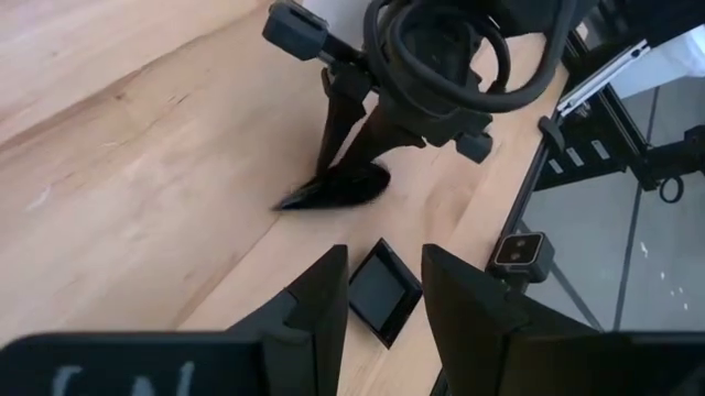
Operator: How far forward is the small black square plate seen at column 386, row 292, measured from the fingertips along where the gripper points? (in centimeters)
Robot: 15.6 cm
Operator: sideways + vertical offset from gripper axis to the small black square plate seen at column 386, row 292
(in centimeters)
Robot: 1.5 cm right / 11.6 cm down
